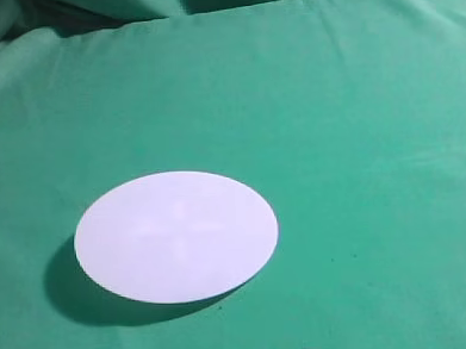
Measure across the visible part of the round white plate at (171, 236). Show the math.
Physical span ~ 11.8 cm
Edge pixels: (75, 237), (277, 237)
Span in pixels = 277 - 75 = 202 px
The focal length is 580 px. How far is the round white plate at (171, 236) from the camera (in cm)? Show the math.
Distance = focal length * physical span / span in pixels = 580 * 11.8 / 202 = 33.9 cm
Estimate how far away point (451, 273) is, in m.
0.31
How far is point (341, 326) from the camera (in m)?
0.29
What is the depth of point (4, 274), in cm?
34.4
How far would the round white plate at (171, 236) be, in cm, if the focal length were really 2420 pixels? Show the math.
Distance = focal length * physical span / span in pixels = 2420 * 11.8 / 202 = 141.4 cm
